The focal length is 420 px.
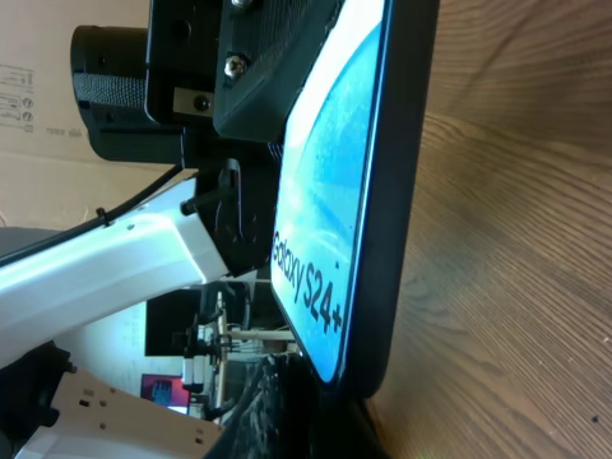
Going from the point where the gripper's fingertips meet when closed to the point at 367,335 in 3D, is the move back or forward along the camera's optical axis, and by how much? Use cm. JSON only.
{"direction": "back", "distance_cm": 2.9}

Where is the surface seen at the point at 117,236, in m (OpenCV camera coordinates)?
(-0.113, 0.004, 0.248)

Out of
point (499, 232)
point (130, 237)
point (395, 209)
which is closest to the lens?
point (395, 209)

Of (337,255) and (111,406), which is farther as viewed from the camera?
(111,406)

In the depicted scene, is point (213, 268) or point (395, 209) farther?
point (213, 268)

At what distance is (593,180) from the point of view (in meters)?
0.237

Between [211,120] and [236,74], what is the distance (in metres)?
0.040

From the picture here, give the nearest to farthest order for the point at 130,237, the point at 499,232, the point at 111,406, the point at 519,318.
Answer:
the point at 130,237
the point at 519,318
the point at 499,232
the point at 111,406

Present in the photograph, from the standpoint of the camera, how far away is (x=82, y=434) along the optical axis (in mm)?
310

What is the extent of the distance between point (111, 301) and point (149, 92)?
0.158 meters

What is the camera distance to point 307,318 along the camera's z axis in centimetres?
8.8

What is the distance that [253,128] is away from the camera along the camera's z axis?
132mm

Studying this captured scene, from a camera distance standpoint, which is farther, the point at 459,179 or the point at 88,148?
the point at 88,148

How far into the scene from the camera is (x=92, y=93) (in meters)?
0.205

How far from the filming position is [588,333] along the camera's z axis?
9.17 inches

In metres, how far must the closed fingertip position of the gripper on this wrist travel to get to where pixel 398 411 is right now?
0.381

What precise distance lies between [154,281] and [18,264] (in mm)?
87

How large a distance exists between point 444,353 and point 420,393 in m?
0.057

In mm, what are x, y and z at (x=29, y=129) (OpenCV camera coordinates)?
(-505, -183, 754)

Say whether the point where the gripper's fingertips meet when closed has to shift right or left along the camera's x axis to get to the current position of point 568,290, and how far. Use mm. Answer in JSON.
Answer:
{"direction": "right", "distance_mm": 159}

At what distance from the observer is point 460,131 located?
1.204ft

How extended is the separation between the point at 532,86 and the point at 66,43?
0.757 meters

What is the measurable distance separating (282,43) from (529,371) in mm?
270

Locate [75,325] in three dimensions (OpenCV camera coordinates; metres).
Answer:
(-0.149, 0.063, 0.268)

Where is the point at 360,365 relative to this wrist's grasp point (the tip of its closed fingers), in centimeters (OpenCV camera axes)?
(0.8, -1.2, -2.8)

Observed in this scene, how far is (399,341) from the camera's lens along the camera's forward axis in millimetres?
438

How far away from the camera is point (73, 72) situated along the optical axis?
0.202 meters
